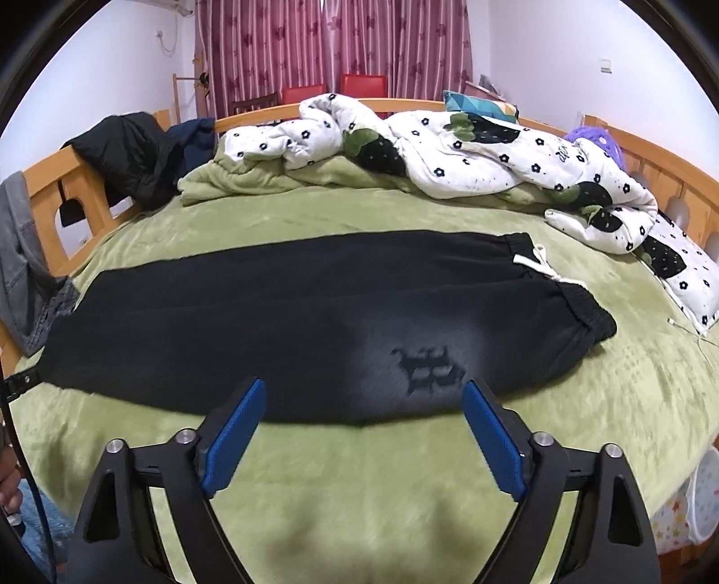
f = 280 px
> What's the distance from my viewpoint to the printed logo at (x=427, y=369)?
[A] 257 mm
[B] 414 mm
A
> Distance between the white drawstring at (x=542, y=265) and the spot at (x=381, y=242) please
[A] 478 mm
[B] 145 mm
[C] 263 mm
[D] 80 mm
C
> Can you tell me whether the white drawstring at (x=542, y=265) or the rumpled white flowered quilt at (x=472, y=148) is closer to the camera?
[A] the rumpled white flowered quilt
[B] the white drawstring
B
